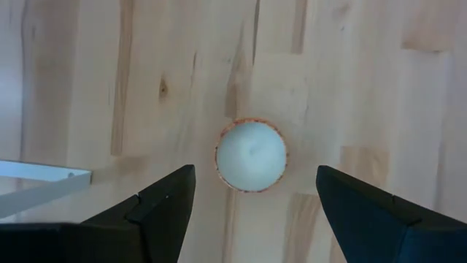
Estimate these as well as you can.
<question>tcp to the orange tin at <251, 156> along the approach axis, how far
Answer in millimeters. Leave out the unit.</question>
<answer>127</answer>
<question>Is the orange tin at <251, 156> within 20 millimetres of the gripper's line of approach? True or false?</question>
<answer>False.</answer>
